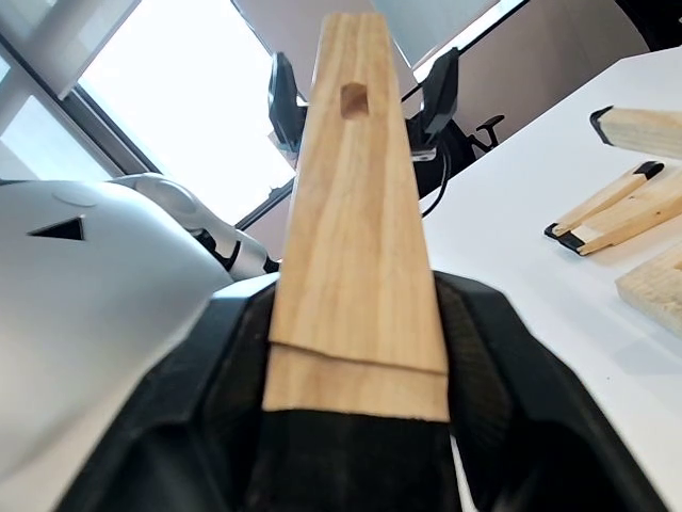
Given the surface at 636,288 and the surface at 297,346, return the one farther from the camera. Tell me briefly.

Probably the surface at 636,288.

what depth is the surface at 387,72 at
Tell me briefly.

12.8 cm, roughly.

Along the viewing direction, how far away is the surface at 336,210? Tell me briefly.

Close to 8.9 cm.

Tell me how far into the scene the surface at 621,126 sits, measured from the camera. Tell me briefly.

Close to 18.6 cm.

I'd like the distance from the camera to the surface at 655,356. Tell me briefly.

Its depth is about 21.8 cm.

Please report the distance between the lens and the surface at 394,291. Tell me briefly.

It's 7.5 cm away.

